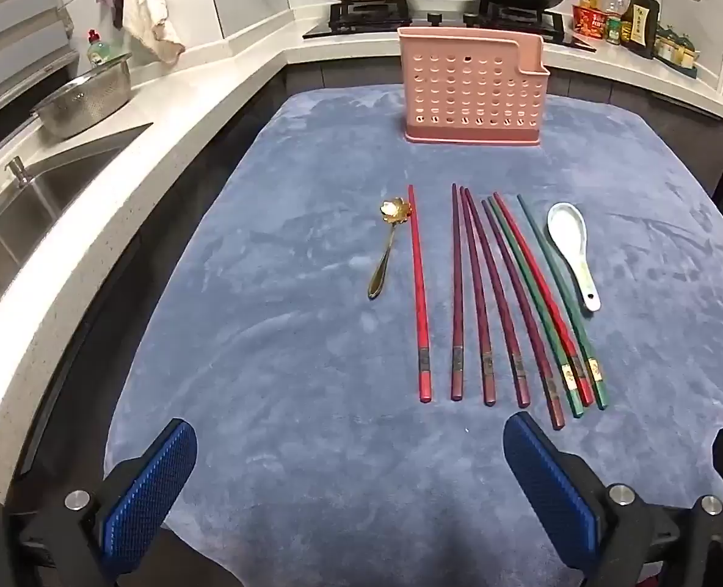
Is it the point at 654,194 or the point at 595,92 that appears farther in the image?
the point at 595,92

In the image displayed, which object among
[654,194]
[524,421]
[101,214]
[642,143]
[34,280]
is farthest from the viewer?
[642,143]

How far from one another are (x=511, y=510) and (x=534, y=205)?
0.300 m

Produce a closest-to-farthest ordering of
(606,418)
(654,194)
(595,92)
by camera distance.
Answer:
(606,418) → (654,194) → (595,92)

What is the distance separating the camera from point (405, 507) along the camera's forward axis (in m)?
0.201

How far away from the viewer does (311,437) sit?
0.236 meters

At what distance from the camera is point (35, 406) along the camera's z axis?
216mm

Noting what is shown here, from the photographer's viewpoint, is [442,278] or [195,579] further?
[195,579]

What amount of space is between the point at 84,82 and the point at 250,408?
0.772 m

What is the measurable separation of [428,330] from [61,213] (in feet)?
1.457

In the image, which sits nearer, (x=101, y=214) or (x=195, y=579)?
(x=101, y=214)

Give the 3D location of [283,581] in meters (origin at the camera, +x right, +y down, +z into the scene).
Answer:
(-0.047, 0.182, 0.182)

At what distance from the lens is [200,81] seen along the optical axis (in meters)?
0.631

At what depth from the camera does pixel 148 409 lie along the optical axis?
25.7 centimetres

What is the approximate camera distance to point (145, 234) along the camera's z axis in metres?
0.384

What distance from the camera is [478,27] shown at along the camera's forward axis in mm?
752

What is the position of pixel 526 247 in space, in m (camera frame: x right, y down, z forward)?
(0.151, -0.043, 0.321)

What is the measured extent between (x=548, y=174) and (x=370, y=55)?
1.805 ft

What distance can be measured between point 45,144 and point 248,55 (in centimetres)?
55.7

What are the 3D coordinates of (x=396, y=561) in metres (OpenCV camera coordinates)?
(0.022, 0.158, 0.180)

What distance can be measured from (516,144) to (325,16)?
1085 mm

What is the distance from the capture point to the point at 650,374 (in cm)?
22.8

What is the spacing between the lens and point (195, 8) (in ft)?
2.096
